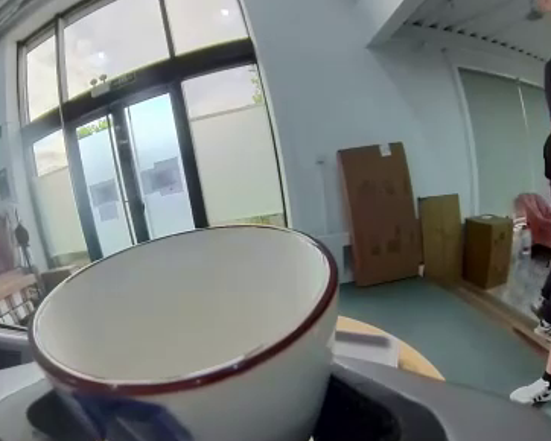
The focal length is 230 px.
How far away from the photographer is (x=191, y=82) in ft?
7.725

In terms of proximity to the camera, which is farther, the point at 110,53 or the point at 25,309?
the point at 110,53

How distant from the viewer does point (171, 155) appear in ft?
7.846

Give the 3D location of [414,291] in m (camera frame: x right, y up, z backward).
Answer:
(1.295, -0.603, -2.024)

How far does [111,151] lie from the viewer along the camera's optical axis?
2261 mm

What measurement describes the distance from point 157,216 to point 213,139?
1.119m

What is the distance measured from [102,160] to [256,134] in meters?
1.893

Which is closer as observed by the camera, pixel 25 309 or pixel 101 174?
pixel 25 309

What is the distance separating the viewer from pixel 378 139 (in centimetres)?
236.5

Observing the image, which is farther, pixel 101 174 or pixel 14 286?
pixel 101 174

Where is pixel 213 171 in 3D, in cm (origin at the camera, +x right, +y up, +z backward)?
(-66.6, 56.4, -249.2)

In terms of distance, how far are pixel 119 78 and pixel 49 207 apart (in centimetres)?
202.8

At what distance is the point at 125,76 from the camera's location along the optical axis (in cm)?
216.0

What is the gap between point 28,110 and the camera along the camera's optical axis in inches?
79.06

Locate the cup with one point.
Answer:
[189, 327]

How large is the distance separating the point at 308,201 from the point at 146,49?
2.615 metres

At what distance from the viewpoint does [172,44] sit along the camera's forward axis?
2.219m

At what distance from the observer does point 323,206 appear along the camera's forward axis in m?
2.360
